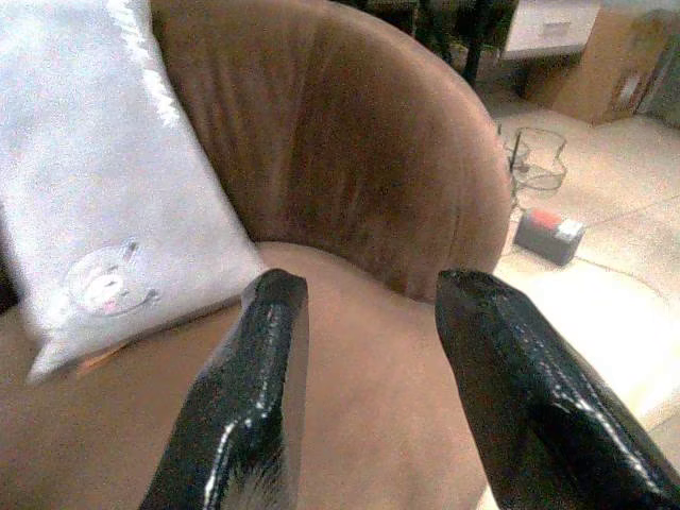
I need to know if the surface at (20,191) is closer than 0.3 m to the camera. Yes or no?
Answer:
no
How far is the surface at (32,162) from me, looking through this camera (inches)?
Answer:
Around 17.0 in.
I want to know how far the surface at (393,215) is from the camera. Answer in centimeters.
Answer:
It's about 55.5 cm away.
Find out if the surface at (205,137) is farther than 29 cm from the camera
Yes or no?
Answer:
yes
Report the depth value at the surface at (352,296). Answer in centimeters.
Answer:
Depth: 57.1 cm.
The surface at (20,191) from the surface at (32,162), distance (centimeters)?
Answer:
Somewhere around 3.2 cm.
